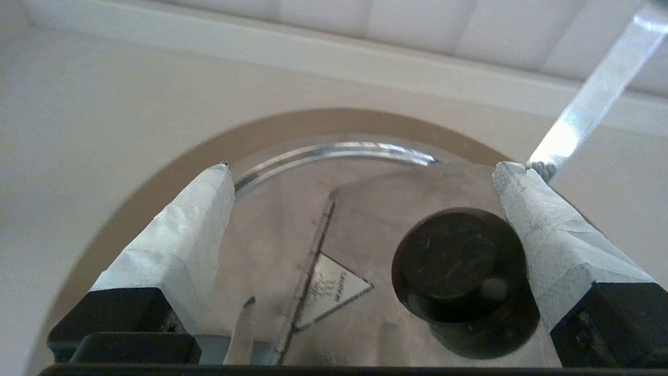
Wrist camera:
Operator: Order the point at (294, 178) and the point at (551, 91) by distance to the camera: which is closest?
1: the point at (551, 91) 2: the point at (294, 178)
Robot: 2: the point at (294, 178)
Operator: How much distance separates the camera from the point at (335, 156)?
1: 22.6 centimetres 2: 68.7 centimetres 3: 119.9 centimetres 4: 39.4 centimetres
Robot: 1: 22.6 centimetres
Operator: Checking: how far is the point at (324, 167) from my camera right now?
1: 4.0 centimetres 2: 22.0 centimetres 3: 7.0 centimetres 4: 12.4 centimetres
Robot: 2: 22.0 centimetres
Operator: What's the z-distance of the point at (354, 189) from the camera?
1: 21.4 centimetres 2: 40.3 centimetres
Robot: 1: 21.4 centimetres
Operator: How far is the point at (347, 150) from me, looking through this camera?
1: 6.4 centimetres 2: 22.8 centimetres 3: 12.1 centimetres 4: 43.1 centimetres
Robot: 2: 22.8 centimetres
